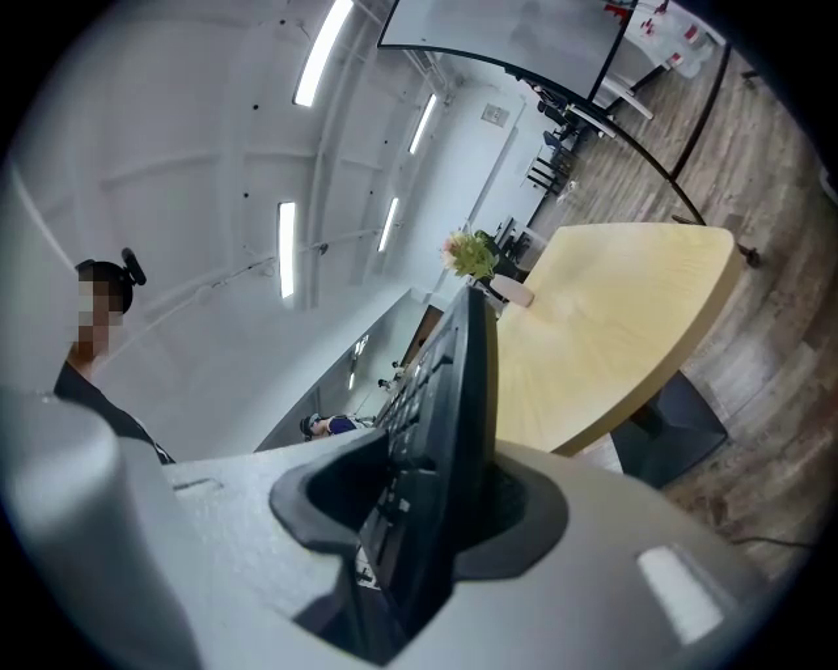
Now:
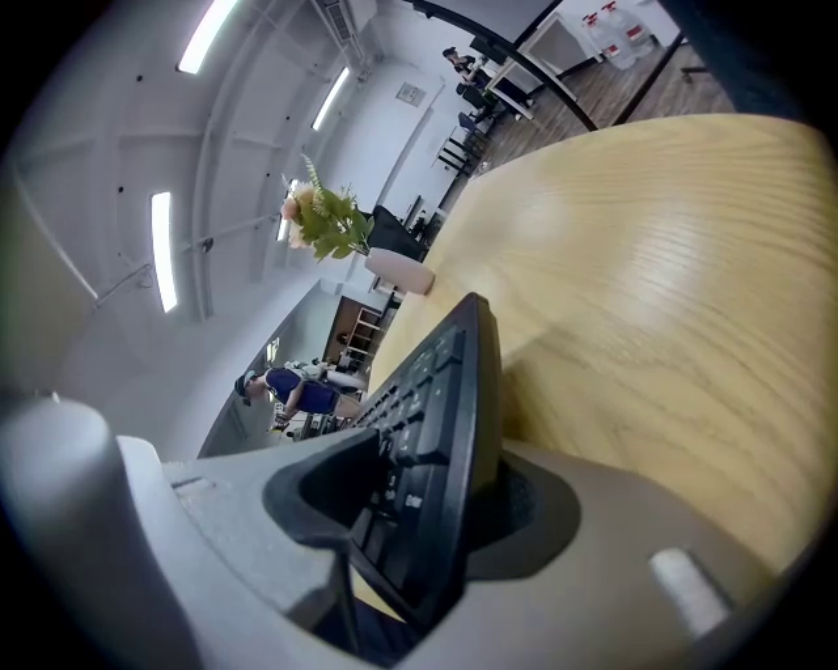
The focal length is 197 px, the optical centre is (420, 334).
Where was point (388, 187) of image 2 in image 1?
[478, 206]
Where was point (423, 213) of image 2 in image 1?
[513, 232]
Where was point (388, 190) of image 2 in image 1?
[478, 209]
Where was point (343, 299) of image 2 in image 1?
[430, 307]
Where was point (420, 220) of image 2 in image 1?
[510, 238]
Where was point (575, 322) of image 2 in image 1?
[595, 316]
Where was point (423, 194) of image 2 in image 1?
[514, 215]
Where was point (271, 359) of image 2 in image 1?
[358, 353]
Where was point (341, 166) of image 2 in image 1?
[435, 187]
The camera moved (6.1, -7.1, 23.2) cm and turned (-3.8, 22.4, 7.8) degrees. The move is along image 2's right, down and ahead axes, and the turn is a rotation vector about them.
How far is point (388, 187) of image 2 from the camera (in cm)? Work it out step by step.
Same point in image 1: (478, 206)
Lens distortion: too large to triangulate
Depth ~ 402.8 cm
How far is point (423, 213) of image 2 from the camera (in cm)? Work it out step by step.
Same point in image 1: (513, 232)
Lens distortion: too large to triangulate
Depth ~ 412.2 cm
